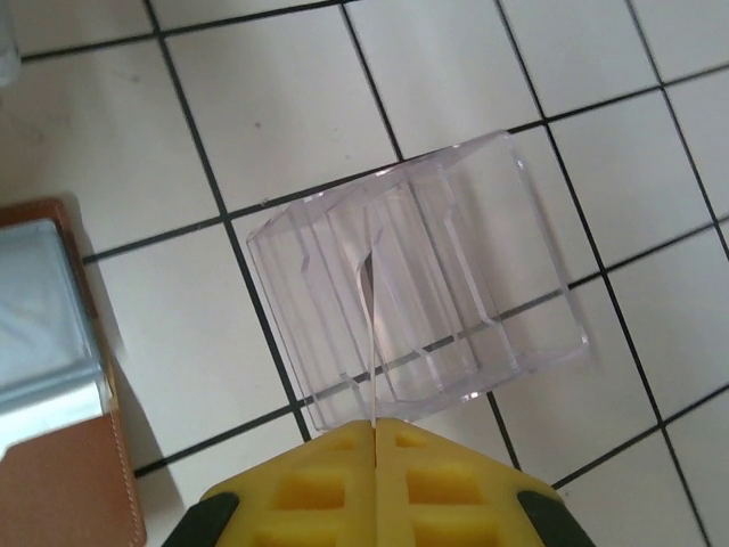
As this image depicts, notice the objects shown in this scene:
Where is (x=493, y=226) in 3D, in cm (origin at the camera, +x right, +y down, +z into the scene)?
(7.5, -3.0, 26.0)

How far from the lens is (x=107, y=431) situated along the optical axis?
19.5cm

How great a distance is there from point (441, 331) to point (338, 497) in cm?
18.0

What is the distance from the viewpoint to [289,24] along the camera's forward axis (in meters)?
0.244

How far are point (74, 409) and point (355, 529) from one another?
0.185 m

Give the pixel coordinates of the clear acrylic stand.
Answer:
(422,286)

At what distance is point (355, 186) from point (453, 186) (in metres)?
0.058

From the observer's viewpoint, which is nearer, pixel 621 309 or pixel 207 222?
pixel 207 222

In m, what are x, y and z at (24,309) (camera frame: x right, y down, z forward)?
(-0.142, 0.013, 0.186)

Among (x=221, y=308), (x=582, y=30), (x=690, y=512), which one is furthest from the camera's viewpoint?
(x=582, y=30)

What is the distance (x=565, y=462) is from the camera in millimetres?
254

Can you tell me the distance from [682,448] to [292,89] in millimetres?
314

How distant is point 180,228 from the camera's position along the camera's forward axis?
21.8cm

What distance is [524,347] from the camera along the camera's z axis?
256 millimetres

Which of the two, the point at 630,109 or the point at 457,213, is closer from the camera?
the point at 457,213

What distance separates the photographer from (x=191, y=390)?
21.2 centimetres

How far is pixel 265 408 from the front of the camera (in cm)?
21.9

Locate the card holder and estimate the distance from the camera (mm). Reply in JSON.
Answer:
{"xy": [46, 377], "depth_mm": 186}

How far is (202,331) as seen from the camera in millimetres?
216
